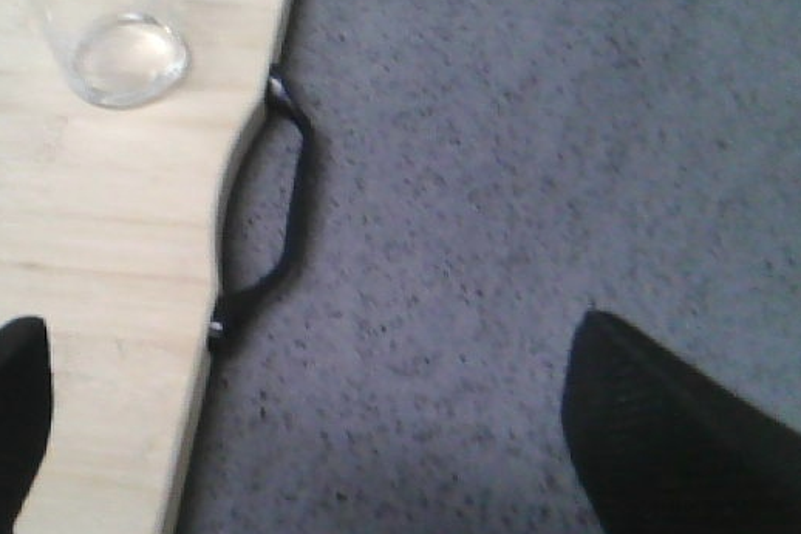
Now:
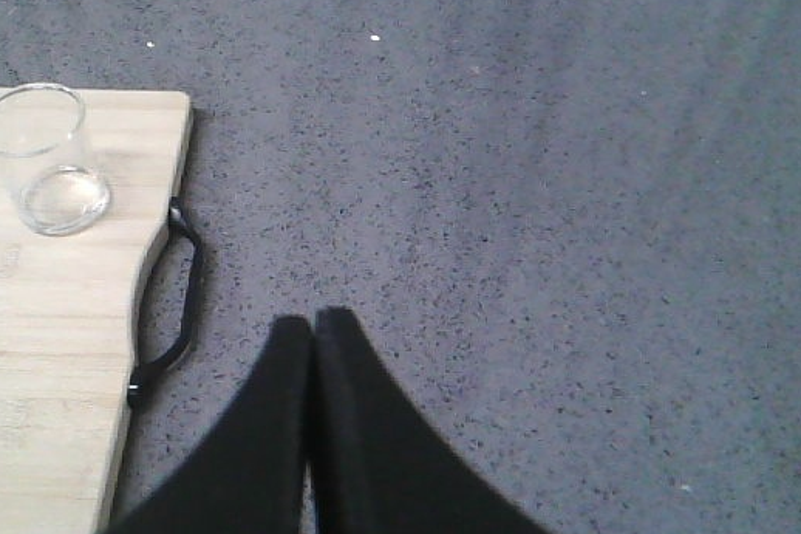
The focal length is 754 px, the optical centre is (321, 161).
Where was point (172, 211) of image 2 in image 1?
[272, 83]
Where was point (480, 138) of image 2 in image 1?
[707, 1]
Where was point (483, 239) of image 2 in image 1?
[718, 143]
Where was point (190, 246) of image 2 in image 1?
[295, 132]
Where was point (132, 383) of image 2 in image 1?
[214, 320]
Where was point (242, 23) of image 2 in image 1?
out of view
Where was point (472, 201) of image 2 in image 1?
[700, 89]
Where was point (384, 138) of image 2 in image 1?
out of view
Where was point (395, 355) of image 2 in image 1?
[594, 308]
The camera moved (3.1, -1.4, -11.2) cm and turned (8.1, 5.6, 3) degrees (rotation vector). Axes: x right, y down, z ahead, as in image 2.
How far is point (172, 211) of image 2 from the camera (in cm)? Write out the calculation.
Same point in image 1: (272, 83)
Lens distortion: small
Corrected for the turn = (272, 83) rotated by (-8.1, -5.6, -3) degrees = (196, 194)
Parallax in x = 196 - 172 = 24 px
Pixels from centre = 196 - 321 = -125 px
Depth = (focal length × move right - pixels from centre × move ahead) / parallax = (754 × 3.1 - (-125) × (-11.2)) / 24 = (2337.4 - 1400) / 24 = 937.4 / 24 = 39.1 cm
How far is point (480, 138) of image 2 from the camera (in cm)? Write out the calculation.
Same point in image 1: (707, 1)
Lens distortion: small
Corrected for the turn = (707, 1) rotated by (-8.1, -5.6, -3) degrees = (606, 98)
Parallax in x = 606 - 480 = 126 px
Pixels from centre = 606 - 321 = 285 px
Depth = (focal length × move right - pixels from centre × move ahead) / parallax = (754 × 3.1 - 285 × (-11.2)) / 126 = (2337.4 - (-3192)) / 126 = 5529.4 / 126 = 43.9 cm
